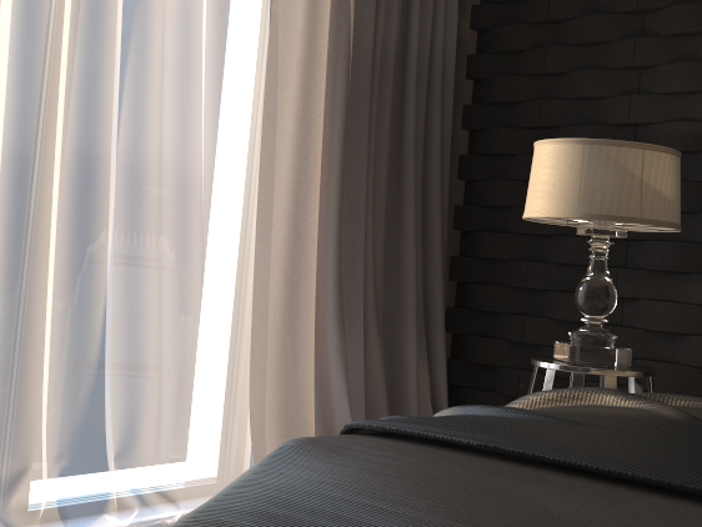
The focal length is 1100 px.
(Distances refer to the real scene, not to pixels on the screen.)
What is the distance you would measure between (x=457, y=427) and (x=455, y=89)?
294 centimetres

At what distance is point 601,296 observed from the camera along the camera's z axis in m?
3.11

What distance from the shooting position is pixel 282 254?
375cm

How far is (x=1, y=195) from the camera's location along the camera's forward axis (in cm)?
303

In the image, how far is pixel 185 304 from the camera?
3473mm

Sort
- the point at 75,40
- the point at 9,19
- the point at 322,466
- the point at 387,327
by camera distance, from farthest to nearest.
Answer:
the point at 387,327 > the point at 75,40 > the point at 9,19 > the point at 322,466

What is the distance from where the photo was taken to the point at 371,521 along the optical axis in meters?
1.43

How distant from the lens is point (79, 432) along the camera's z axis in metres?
3.21

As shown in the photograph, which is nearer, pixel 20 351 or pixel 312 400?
pixel 20 351

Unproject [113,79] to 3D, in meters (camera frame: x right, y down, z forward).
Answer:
(-0.66, -0.52, 3.15)

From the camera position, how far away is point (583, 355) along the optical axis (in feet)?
10.1

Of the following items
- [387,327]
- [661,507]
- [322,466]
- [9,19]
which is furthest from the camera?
[387,327]

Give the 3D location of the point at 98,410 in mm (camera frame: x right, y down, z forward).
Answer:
(-703, 409, 3203)

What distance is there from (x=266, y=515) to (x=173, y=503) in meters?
2.00

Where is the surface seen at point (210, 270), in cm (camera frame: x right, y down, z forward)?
(-44, 2, 359)

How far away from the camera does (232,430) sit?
3695 mm

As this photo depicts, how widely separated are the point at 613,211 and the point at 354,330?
4.10 ft

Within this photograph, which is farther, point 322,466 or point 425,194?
point 425,194

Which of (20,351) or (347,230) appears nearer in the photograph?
(20,351)

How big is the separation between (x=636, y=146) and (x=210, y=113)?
54.0 inches

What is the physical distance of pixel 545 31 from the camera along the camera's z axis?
4.03m

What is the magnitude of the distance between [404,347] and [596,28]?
1.35 m

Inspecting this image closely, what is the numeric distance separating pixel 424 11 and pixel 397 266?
1.01m
